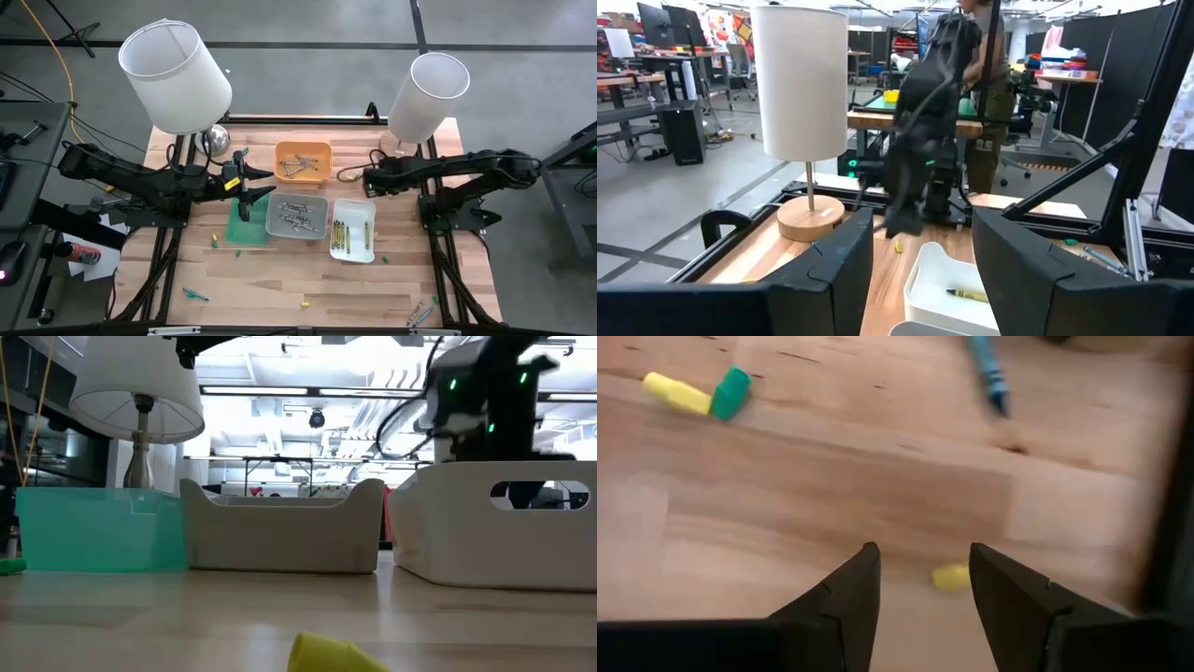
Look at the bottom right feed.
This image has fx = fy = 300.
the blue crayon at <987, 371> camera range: 6 in
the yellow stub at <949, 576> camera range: 6 in
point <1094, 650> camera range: 2 in
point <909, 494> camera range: 6 in
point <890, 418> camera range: 6 in
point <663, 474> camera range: 6 in
